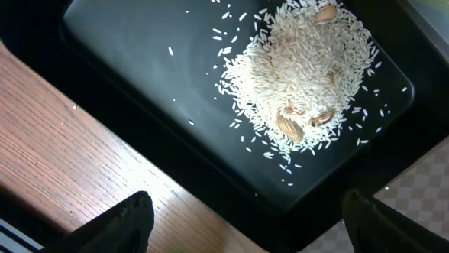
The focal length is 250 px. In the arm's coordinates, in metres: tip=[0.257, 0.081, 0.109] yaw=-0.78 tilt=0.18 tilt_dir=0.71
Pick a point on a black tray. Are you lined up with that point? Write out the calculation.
Black tray: at (94, 49)
Where the gripper would land: (243, 118)
Error right in the image ≈ -0.118 m
Error up in the image ≈ 0.055 m
Image right, in the arm's axes = (cos(yaw), sin(yaw)) = (cos(-0.78), sin(-0.78)) = (0.711, -0.703)
Image up, in the arm's axes = (-sin(yaw), cos(yaw)) = (0.703, 0.711)
Move = error right * image right + error up * image up = -0.118 * (0.711, -0.703) + 0.055 * (0.703, 0.711) = (-0.045, 0.122) m
New position = tip + move = (0.257, 0.081) + (-0.045, 0.122) = (0.212, 0.203) m
Length of the move = sqrt((-0.045)^2 + 0.122^2) = 0.130 m
Lined up (within 0.02 m)? 0.130 >= 0.02, so no
